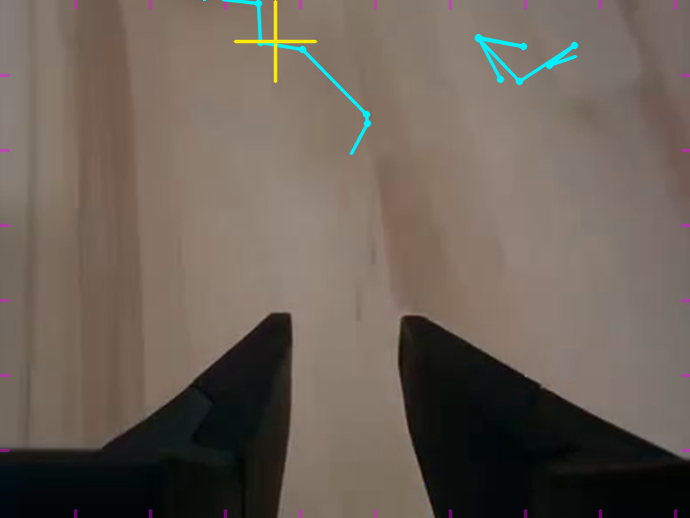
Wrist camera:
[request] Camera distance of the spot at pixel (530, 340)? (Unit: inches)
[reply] 9.2 inches.
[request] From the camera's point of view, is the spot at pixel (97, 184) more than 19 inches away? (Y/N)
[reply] N.
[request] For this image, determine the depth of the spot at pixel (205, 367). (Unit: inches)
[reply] 9.0 inches.
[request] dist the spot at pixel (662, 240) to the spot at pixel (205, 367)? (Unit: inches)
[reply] 7.8 inches.
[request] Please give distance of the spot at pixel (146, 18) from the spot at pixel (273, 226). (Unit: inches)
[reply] 5.2 inches.
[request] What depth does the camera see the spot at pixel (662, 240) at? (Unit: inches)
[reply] 9.8 inches.
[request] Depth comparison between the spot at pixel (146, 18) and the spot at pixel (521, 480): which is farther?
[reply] The spot at pixel (146, 18).
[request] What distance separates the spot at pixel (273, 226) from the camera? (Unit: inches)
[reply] 9.7 inches.
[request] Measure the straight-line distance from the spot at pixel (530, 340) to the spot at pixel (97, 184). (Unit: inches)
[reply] 7.8 inches.
